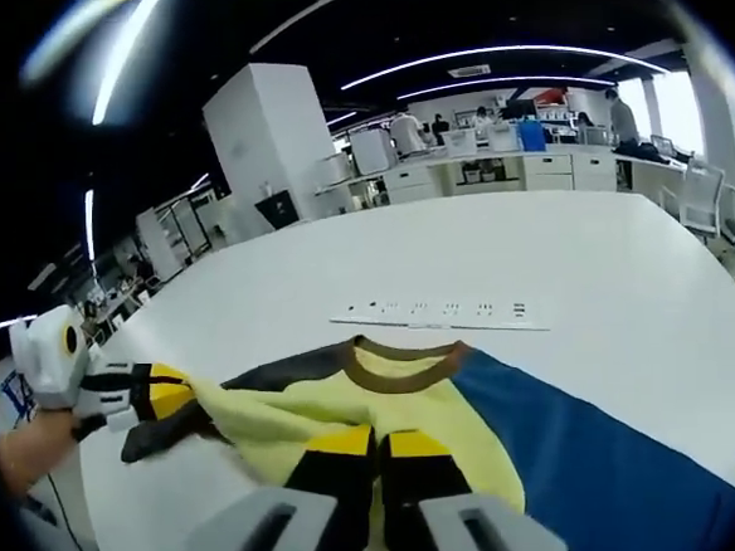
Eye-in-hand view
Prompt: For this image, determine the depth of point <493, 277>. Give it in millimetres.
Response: roughly 351 millimetres

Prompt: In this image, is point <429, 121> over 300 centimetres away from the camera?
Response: yes

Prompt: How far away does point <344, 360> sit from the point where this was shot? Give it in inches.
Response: roughly 11.4 inches

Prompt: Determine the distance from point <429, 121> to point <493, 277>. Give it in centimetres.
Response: roughly 632.7 centimetres

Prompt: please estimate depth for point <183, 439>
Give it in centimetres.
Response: roughly 23.9 centimetres

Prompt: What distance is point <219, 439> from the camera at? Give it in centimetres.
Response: roughly 23.0 centimetres

